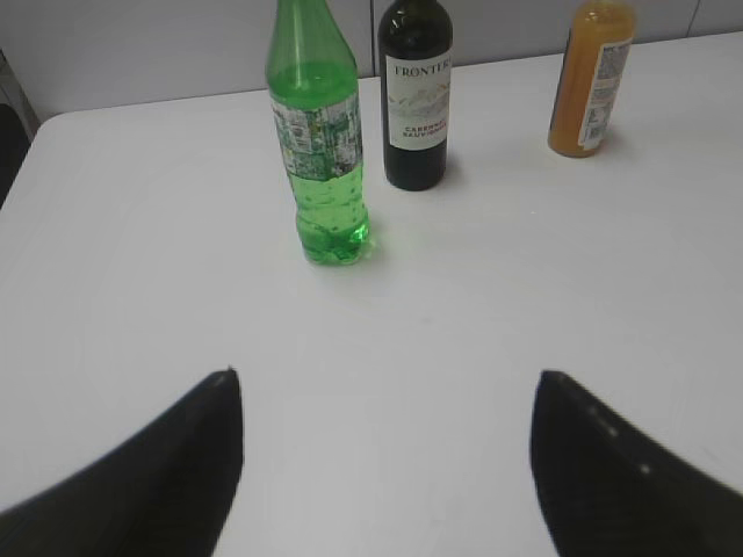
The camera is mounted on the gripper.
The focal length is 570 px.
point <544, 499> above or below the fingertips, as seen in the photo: below
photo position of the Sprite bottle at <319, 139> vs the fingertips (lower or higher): higher
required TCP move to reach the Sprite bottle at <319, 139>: left 0.042 metres; up 0.014 metres; forward 0.296 metres
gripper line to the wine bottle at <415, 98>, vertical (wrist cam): up 0.034 metres
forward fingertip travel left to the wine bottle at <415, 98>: 0.392 metres
